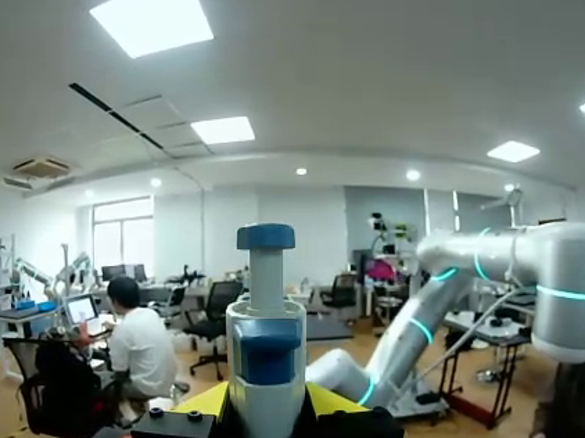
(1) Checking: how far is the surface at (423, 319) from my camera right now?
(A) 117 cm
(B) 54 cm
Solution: (B)
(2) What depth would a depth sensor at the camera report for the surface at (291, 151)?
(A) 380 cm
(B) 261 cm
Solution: (A)
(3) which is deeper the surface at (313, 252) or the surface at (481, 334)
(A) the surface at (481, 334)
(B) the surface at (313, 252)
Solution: (B)
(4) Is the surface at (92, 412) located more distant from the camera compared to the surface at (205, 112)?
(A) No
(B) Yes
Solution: (A)
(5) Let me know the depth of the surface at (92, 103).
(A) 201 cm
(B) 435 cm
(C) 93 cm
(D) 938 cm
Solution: (A)
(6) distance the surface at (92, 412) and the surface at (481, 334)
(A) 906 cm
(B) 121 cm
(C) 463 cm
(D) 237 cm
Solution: (D)
